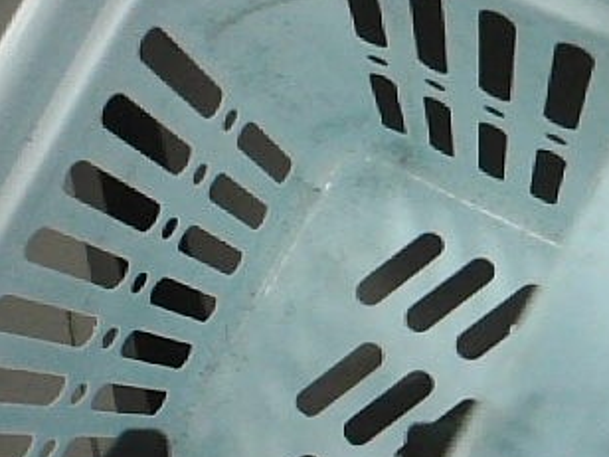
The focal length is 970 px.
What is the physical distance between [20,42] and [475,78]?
4.10 inches

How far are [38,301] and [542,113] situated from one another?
0.136 m

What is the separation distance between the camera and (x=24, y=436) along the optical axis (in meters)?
0.287

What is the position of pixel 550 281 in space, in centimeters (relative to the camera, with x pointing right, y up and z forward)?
(2.0, -0.4, 8.1)

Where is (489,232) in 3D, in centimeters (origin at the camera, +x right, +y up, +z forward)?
(5.9, -0.1, 31.5)

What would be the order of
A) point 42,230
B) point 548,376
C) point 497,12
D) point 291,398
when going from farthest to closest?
point 291,398 → point 42,230 → point 497,12 → point 548,376

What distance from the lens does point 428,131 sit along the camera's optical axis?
0.293 metres

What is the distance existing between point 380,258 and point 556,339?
0.242 meters

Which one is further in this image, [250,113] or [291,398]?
[291,398]

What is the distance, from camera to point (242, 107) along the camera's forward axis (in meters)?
0.274

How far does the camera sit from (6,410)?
264 mm

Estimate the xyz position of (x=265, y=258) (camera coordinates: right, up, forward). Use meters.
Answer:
(-0.013, -0.010, 0.322)

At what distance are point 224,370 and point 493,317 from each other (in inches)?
3.53

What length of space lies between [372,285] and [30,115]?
0.144 m

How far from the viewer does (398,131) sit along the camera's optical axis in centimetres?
30.5

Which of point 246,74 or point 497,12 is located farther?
point 246,74

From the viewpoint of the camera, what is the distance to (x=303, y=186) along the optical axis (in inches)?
12.78

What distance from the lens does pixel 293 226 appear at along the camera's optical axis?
1.072 ft

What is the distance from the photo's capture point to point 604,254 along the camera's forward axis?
0.080 metres

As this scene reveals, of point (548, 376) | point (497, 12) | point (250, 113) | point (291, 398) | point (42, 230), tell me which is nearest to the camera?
point (548, 376)

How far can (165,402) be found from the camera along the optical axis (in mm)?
311

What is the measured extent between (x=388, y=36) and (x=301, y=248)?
10.5 centimetres

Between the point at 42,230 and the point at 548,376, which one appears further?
the point at 42,230
